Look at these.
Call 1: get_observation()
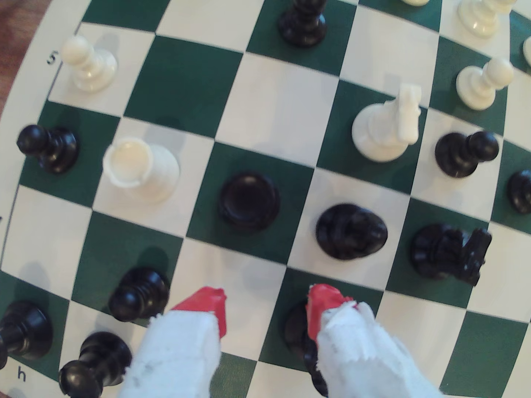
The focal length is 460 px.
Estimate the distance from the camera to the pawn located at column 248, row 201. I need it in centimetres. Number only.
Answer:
14.5
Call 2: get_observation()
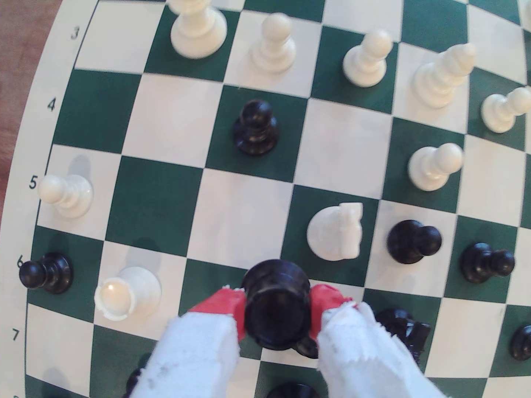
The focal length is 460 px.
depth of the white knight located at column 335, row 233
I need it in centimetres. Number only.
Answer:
16.1
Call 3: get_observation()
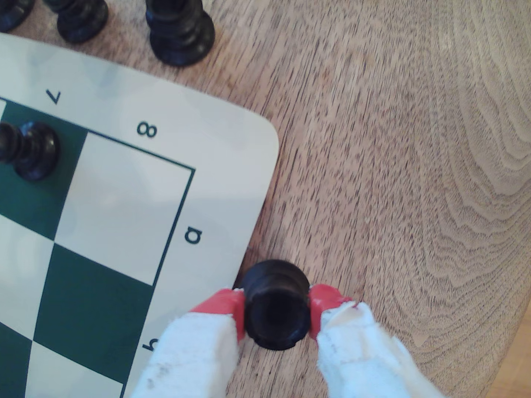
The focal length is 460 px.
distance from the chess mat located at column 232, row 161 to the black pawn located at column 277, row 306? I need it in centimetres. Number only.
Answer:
4.5
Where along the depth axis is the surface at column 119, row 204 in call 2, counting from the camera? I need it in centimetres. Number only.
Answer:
18.6
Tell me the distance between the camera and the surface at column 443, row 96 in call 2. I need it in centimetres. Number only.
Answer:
18.8
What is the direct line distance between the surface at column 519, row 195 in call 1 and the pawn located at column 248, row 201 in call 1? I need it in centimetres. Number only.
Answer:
11.0
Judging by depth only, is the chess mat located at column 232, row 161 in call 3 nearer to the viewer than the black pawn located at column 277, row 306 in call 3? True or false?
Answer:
False
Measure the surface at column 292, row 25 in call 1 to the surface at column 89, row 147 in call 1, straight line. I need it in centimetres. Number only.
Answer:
9.0
